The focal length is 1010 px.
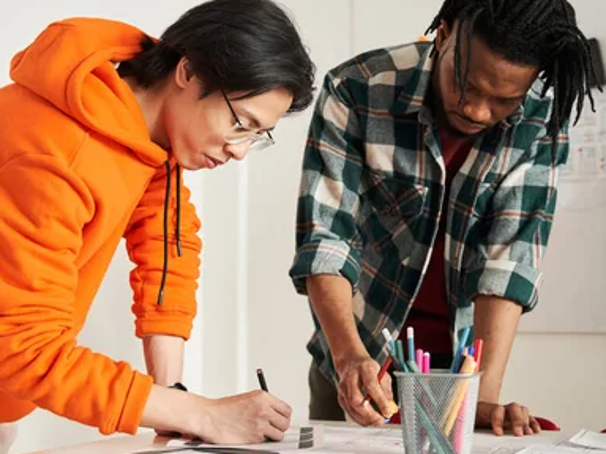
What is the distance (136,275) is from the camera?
5.32 feet

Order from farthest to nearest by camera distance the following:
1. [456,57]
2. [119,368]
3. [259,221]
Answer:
1. [259,221]
2. [456,57]
3. [119,368]

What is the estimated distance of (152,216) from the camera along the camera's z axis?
1612 mm

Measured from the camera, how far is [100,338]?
253cm

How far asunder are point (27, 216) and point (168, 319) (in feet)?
1.55

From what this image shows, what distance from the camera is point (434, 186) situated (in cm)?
168

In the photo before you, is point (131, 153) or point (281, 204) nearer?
point (131, 153)

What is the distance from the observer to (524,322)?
114 inches

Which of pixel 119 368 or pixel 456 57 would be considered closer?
pixel 119 368

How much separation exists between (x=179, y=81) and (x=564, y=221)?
1.77 metres

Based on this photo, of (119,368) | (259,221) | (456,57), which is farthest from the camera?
(259,221)

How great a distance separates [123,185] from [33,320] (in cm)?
24

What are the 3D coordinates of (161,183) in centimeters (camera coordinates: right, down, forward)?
(-22, -7, 157)

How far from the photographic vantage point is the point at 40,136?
4.00 feet

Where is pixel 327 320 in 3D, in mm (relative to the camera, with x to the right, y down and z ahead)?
(37, 143, 1549)

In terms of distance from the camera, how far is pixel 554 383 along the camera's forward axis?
9.42 ft

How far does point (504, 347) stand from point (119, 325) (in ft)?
4.26

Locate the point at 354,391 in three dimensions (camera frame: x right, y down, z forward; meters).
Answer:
(0.07, 0.22, 1.34)

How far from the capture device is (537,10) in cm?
145

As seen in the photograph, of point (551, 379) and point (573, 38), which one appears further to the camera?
point (551, 379)

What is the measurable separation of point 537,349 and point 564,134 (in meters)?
1.33

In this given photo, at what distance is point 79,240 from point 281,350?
2124 millimetres

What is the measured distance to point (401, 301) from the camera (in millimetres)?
1684
